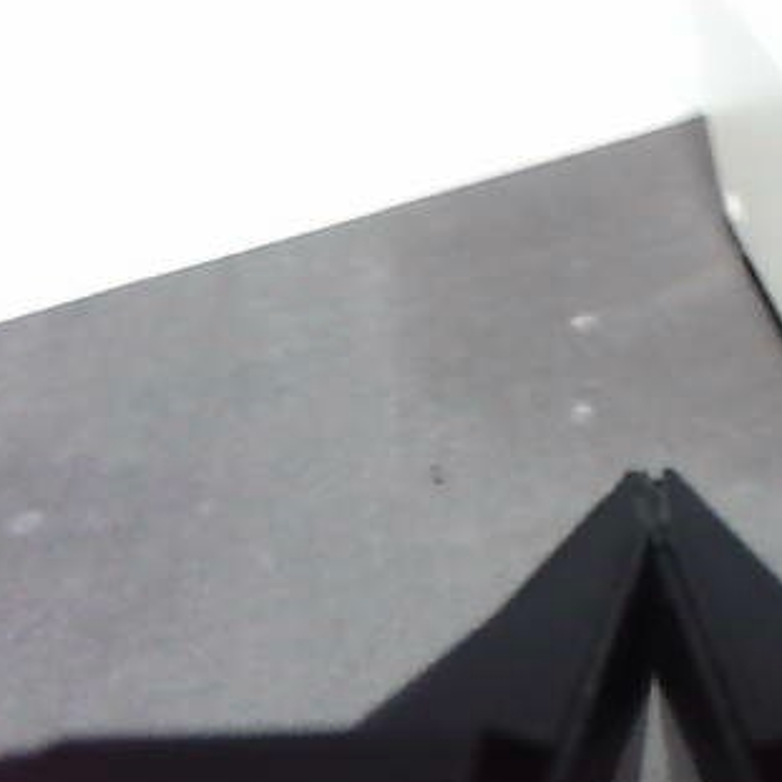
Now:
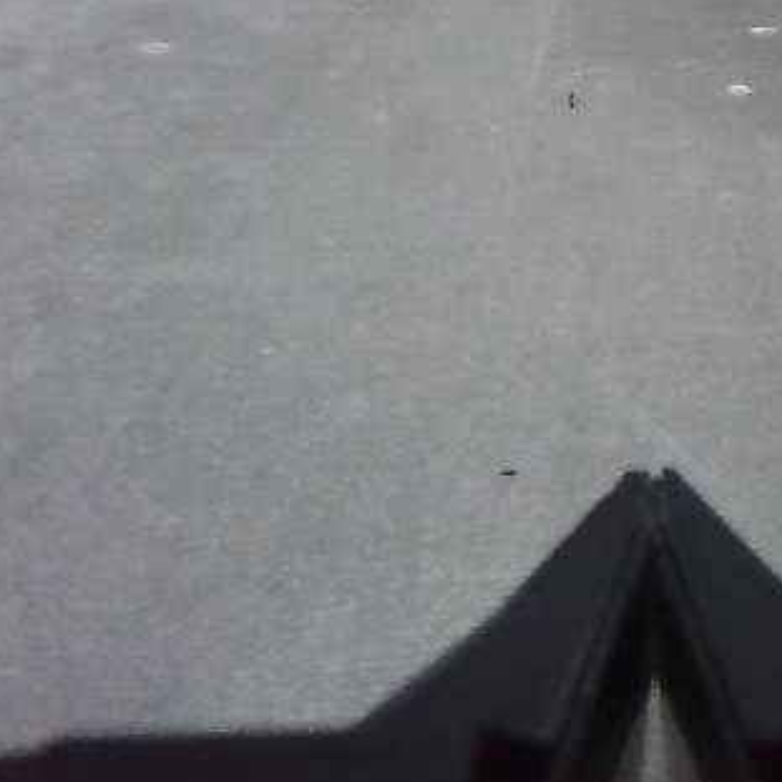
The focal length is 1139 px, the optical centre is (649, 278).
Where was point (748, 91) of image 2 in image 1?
[590, 413]
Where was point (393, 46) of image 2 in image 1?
[252, 446]
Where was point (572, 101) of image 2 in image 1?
[436, 477]
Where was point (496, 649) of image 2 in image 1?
on the gripper
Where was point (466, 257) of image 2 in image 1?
hidden
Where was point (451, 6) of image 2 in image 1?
[291, 368]
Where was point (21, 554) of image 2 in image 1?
out of view
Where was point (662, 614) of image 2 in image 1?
on the gripper
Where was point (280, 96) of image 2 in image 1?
[165, 557]
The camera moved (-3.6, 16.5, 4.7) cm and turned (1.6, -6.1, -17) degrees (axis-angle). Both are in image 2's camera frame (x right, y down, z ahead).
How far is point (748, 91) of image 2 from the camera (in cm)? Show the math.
Same point in image 1: (590, 413)
Lens distortion: small
Corrected for the turn = (590, 413) rotated by (-1.6, 6.1, 17) degrees = (668, 439)
Disparity in y = 439 - 91 = 348 px
Pixels from centre = 439 - 278 = 161 px
Depth = (focal length · move down - pixels from centre · move ahead) / disparity = (1139 · 16.5 - 161 · 4.7) / 348 = (18793.5 - 756.7) / 348 = 18036.8 / 348 = 51.8 cm
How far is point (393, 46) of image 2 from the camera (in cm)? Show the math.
Same point in image 1: (252, 446)
Lens distortion: small
Corrected for the turn = (252, 446) rotated by (-1.6, 6.1, 17) degrees = (346, 370)
Disparity in y = 370 - 46 = 324 px
Pixels from centre = 370 - 278 = 92 px
Depth = (focal length · move down - pixels from centre · move ahead) / disparity = (1139 · 16.5 - 92 · 4.7) / 324 = (18793.5 - 432.4) / 324 = 18361.1 / 324 = 56.7 cm
